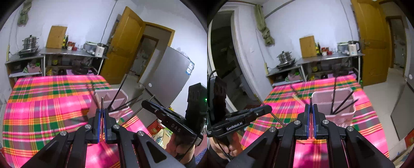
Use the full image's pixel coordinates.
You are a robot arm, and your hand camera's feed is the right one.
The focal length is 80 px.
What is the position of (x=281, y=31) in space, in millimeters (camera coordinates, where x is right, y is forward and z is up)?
(-617, 1353, 1210)

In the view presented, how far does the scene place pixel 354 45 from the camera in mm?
989

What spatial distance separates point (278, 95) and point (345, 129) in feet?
2.099

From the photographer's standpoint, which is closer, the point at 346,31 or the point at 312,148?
the point at 312,148

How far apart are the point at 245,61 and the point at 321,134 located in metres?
1.482

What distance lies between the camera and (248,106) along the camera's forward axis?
1824mm

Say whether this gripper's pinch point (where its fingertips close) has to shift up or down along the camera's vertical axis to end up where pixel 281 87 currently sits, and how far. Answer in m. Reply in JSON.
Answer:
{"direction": "up", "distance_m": 0.034}

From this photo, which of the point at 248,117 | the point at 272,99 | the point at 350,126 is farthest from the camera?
the point at 272,99

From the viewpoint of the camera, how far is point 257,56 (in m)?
1.162

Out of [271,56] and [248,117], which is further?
[271,56]

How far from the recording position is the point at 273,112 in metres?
0.459

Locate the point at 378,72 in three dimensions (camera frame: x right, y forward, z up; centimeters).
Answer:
(147.1, 123.5, 31.1)

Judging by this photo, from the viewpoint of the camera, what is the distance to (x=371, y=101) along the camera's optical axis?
1087mm

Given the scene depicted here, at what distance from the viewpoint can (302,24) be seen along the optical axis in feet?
4.144

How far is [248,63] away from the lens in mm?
993

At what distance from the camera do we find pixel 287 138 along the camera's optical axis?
5.6 cm

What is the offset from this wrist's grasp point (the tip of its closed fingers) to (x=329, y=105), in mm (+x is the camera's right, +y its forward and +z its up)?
(69, 143, -31)

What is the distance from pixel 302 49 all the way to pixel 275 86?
0.979 meters

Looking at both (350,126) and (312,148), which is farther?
(312,148)

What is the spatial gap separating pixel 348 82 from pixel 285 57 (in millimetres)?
1223

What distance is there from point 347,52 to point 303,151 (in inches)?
56.61

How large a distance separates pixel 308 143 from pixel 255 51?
158.2 centimetres

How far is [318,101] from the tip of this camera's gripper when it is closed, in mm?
202

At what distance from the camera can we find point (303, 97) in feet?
1.732

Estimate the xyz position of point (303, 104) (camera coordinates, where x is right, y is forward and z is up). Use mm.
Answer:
(-39, 467, -104)

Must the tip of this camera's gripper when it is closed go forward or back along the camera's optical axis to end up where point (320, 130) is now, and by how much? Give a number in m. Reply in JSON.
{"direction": "back", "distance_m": 0.059}

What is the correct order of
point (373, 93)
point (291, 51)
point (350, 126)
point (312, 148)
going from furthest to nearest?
point (291, 51) > point (373, 93) > point (312, 148) > point (350, 126)
